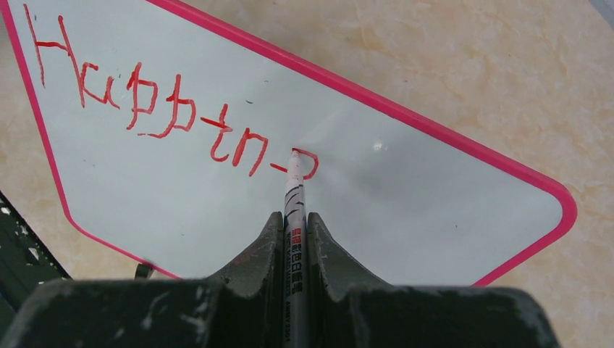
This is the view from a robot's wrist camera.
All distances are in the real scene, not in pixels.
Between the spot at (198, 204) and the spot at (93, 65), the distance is 4.6 inches.
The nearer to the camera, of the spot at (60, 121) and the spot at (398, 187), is the spot at (398, 187).
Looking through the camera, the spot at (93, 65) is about 7.7 inches away.
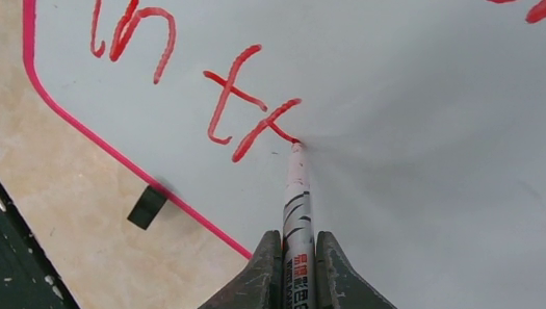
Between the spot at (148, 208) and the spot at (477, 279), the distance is 6.9 inches.
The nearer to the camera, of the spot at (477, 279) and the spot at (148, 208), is the spot at (477, 279).
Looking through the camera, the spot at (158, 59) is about 7.9 inches away.
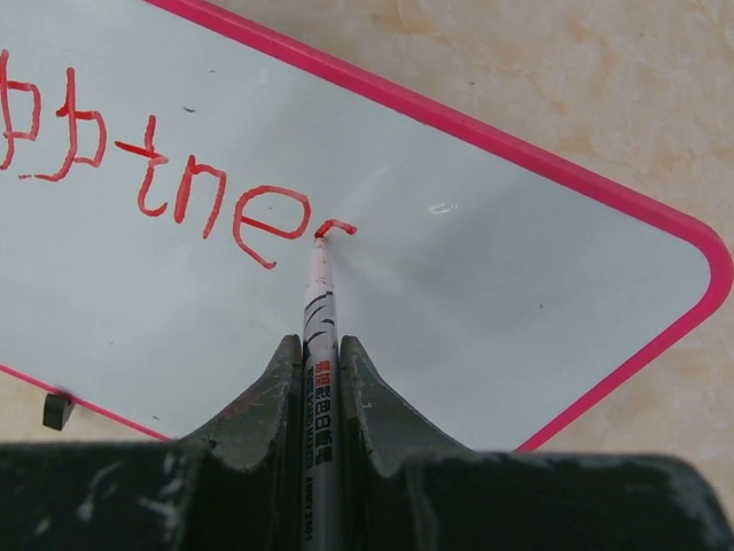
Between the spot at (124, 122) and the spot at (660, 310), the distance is 7.9 inches.
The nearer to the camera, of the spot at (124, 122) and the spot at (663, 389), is the spot at (124, 122).
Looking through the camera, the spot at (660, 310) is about 6.9 inches away.
